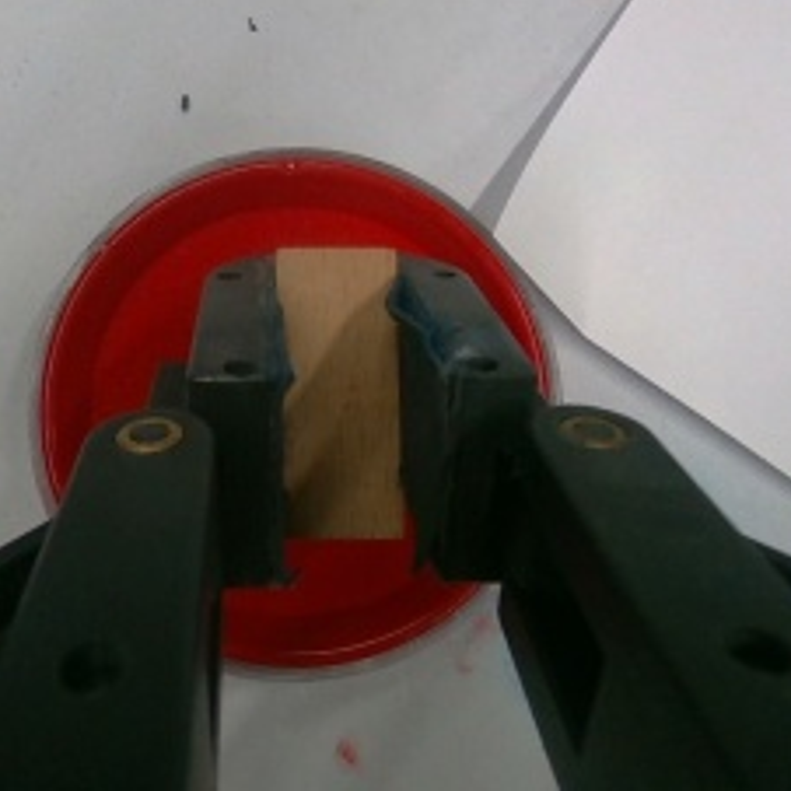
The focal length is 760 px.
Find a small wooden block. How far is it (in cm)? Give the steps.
Pixel: (334, 281)
Endpoints: (335, 251), (345, 538)
Size in the image = sqrt((345 - 335)^2 + (538 - 251)^2) = 287 px
Real size: about 3.9 cm
Depth = focal length * real size / size in the image = 760 * 3.9 / 287 = 10.3 cm
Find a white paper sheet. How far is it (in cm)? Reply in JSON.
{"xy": [768, 222], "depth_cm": 12.9}
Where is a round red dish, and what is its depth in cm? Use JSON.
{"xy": [278, 201], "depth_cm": 11.7}
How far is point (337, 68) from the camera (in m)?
0.13
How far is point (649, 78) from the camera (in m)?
0.13
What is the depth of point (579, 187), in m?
0.13
